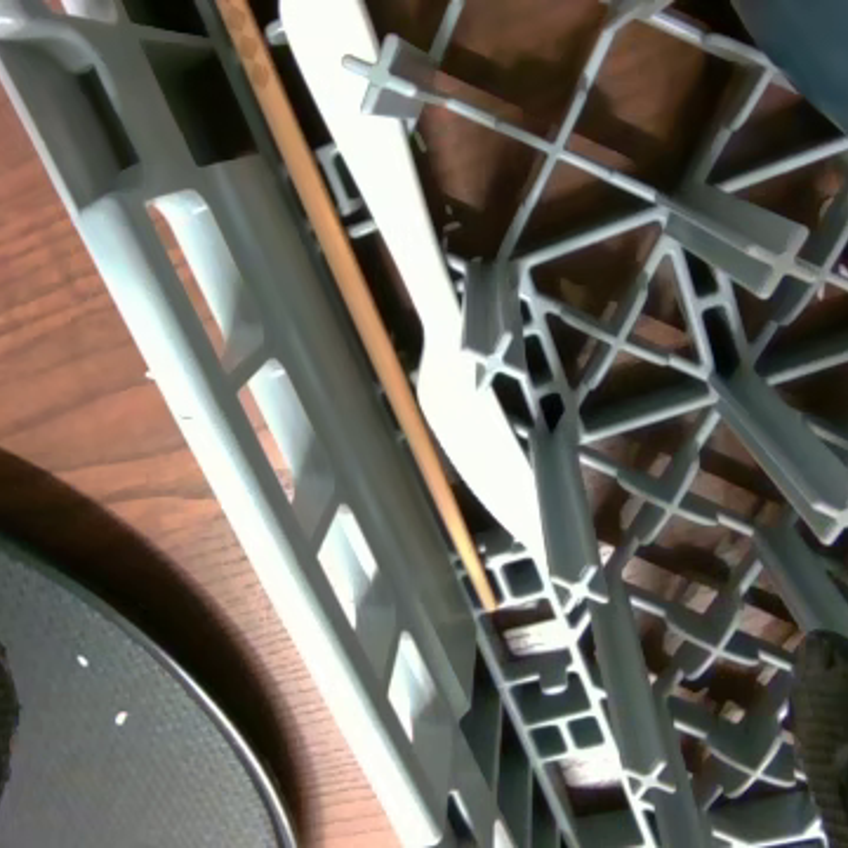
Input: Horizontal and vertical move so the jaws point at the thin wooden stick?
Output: Left: 3.5 cm, then up: 6.9 cm
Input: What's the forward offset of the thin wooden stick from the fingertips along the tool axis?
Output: 14.2 cm
